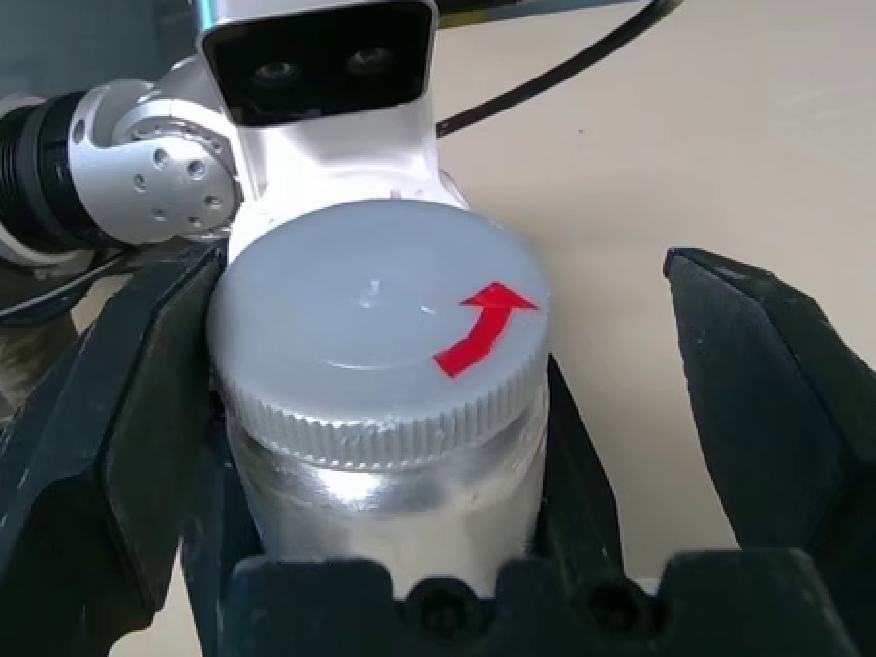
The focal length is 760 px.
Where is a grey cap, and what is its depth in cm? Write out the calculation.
Pixel: (380, 328)
Edges: (210, 341), (547, 326)
Apparent span = √((547 − 210)² + (341 − 326)²) = 337 px
Real span ≈ 4.9 cm
Distance = focal length × real span ÷ apparent span = 760 × 4.9 ÷ 337 = 11.1 cm
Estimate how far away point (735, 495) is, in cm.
9.9
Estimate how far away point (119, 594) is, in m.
0.083
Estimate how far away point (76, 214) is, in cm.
26.4
